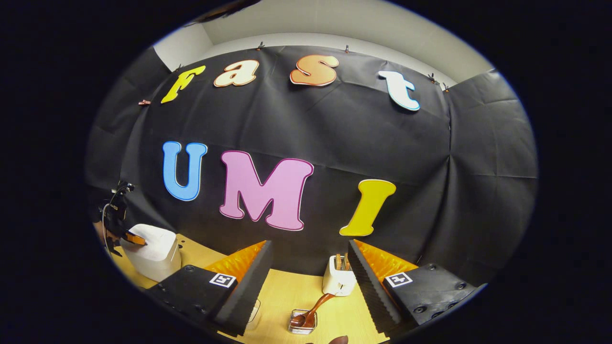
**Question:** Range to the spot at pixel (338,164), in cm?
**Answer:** The camera is 53.3 cm from the spot at pixel (338,164).

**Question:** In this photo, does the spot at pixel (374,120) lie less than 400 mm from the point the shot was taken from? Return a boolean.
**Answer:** false

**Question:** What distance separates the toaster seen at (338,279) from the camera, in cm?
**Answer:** About 42.9 cm from the camera.

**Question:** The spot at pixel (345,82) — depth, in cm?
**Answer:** About 51.4 cm.

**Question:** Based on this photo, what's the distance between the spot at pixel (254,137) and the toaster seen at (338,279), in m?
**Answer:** Estimated: 0.670 m.

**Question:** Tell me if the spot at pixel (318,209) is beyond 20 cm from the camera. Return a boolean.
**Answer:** true

